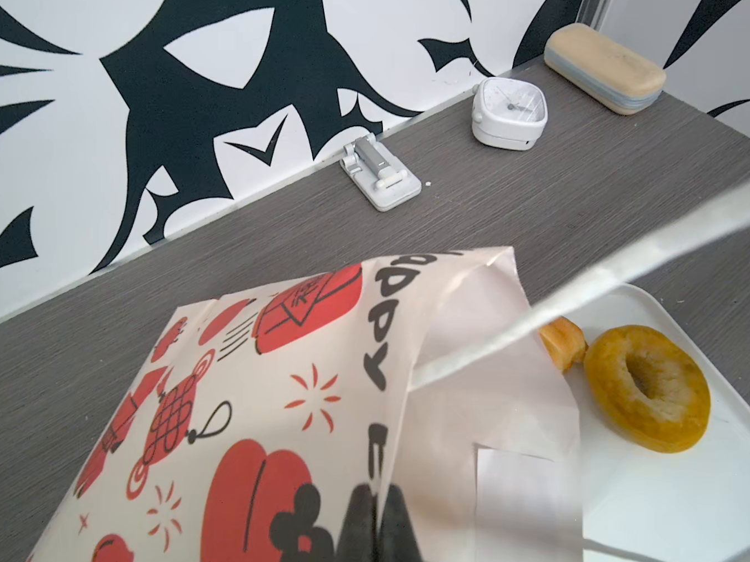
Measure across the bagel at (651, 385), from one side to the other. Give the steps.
True span ≈ 8.3 cm
Edge pixels: (614, 423), (685, 352)
Apparent span = √((685 - 614)² + (423 - 352)²) = 100 px
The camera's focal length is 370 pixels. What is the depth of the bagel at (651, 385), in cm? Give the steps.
Depth = focal length × true span / apparent span = 370 × 8.3 / 100 = 30.7 cm
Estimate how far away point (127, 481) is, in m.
0.17
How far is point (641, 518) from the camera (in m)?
0.28
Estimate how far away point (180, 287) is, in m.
0.42
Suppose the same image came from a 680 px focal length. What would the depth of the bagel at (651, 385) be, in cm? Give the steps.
Depth = focal length × true span / apparent span = 680 × 8.3 / 100 = 56.4 cm
